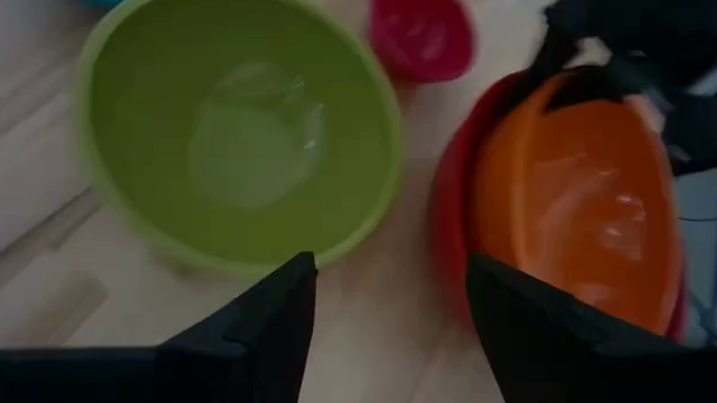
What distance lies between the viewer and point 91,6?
0.916 feet

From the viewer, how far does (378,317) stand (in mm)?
326

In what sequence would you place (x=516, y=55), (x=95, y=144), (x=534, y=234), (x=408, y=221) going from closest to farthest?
(x=95, y=144)
(x=534, y=234)
(x=408, y=221)
(x=516, y=55)

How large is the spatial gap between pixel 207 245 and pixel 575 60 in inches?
10.74

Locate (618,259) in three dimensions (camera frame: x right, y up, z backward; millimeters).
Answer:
(219, -49, -314)

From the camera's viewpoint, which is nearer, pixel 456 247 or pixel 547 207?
pixel 456 247

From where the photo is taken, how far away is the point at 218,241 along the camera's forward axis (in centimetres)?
24.6

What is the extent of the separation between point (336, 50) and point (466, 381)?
1.019 ft

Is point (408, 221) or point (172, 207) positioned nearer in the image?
point (172, 207)

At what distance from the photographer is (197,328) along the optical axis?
0.062 metres

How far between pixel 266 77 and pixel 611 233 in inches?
12.45

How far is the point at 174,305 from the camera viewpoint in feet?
0.861

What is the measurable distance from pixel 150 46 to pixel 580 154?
32.3cm

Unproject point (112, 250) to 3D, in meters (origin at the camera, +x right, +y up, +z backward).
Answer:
(-0.165, -0.033, -0.254)

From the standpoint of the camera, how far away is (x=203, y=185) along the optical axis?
28.1 centimetres

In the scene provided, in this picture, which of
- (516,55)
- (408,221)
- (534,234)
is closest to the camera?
(534,234)

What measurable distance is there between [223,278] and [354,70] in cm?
18.2

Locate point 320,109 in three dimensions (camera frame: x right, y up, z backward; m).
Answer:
(-0.031, 0.076, -0.313)

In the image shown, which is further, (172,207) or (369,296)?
(369,296)

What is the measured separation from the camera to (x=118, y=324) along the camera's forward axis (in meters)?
0.246

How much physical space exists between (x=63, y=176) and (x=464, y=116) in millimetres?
365

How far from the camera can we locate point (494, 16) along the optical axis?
483 millimetres

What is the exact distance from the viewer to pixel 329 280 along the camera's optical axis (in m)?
0.314
